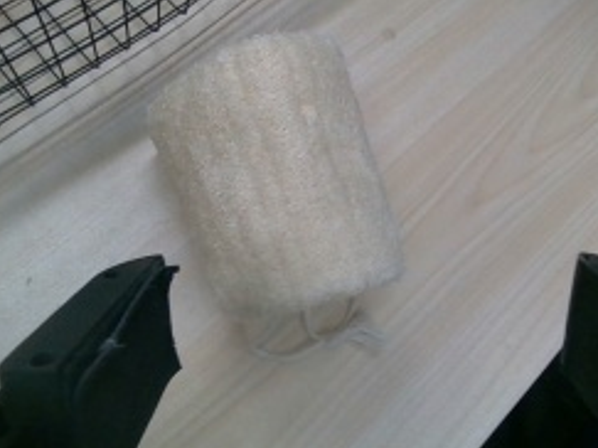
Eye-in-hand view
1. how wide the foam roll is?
5.8 cm
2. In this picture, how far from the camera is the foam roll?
14.5 cm
